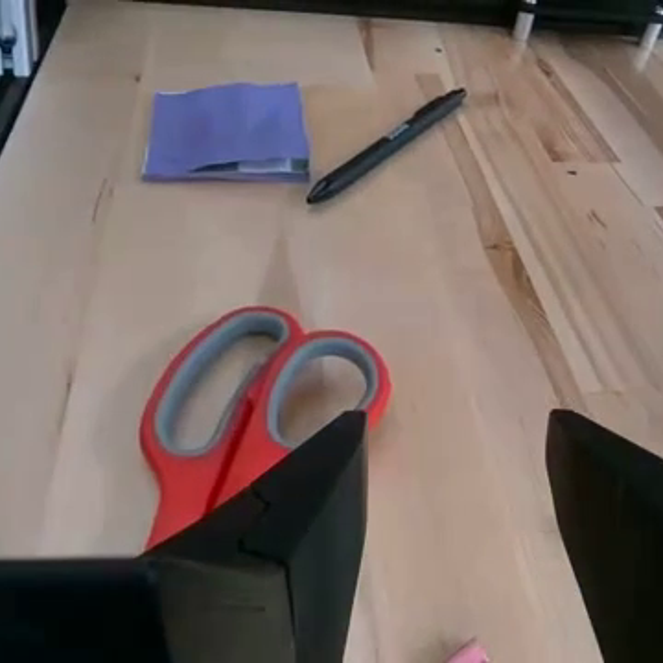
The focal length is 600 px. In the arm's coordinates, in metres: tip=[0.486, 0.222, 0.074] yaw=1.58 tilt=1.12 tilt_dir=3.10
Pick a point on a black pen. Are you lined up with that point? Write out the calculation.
Black pen: pixel (437, 109)
Where the gripper would land if lowered vertically: (418, 591)
Gap right in the picture ≈ 0.011 m
Gap up in the picture ≈ 0.264 m
Picture right, in the arm's axes = (cos(yaw), sin(yaw)) = (cos(1.58), sin(1.58)) = (-0.009, 1.000)
Picture up, in the arm's axes = (-sin(yaw), cos(yaw)) = (-1.000, -0.009)
Move = gap right × picture right + gap up × picture up = 0.011 × (-0.009, 1.000) + 0.264 × (-1.000, -0.009) = (-0.264, 0.009) m
Goal = tip + move = (0.486, 0.222) + (-0.264, 0.009) = (0.222, 0.231) m
Length of the move = √((-0.264)² + 0.009²) = 0.264 m
Lined up (within 0.02 m)? 0.264 ≥ 0.02, so no
